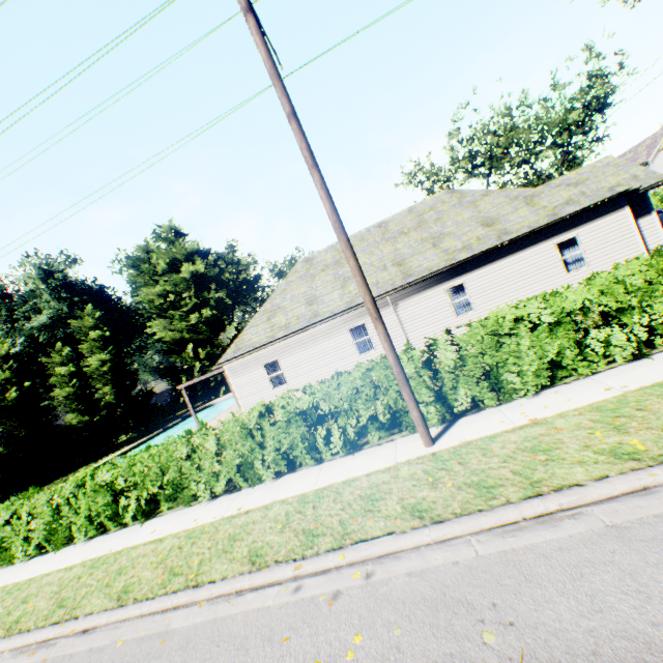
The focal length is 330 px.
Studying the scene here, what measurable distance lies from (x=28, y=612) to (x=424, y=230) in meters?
19.4

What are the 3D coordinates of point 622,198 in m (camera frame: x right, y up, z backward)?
(12.31, 5.64, -14.04)

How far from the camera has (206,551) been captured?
5984mm

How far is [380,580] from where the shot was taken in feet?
12.9

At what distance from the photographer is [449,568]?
3.70m

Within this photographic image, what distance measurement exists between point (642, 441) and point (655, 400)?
118cm

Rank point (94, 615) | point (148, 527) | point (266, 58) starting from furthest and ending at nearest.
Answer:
point (148, 527), point (266, 58), point (94, 615)

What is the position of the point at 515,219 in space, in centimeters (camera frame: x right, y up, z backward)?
(860, 526, -1550)

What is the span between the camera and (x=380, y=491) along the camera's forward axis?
5.56 meters

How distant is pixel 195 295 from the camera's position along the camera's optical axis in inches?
1764

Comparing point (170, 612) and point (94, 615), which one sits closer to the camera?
point (170, 612)

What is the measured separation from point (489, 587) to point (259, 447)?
5.62 meters

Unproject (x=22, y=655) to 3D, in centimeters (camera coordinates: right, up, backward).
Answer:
(-506, -529, -542)

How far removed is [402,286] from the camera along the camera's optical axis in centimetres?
1588

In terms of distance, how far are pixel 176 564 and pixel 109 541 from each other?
13.3ft

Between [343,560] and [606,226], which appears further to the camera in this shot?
[606,226]

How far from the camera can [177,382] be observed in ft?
152

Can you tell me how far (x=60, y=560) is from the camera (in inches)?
338

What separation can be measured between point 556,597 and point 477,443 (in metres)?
2.92

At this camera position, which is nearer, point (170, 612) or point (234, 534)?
point (170, 612)

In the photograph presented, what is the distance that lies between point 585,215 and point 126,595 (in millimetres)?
19405

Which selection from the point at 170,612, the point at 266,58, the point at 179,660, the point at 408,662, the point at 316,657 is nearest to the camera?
the point at 408,662

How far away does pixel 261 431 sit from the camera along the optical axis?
8.09 m
